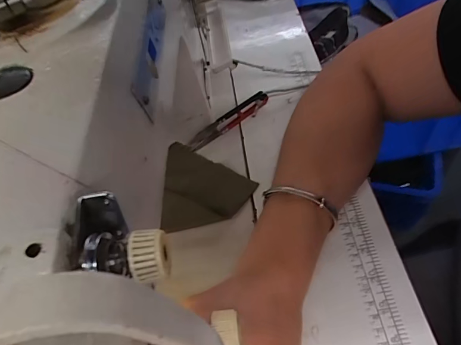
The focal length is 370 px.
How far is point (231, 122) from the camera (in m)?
0.414
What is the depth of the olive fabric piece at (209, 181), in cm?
37.6
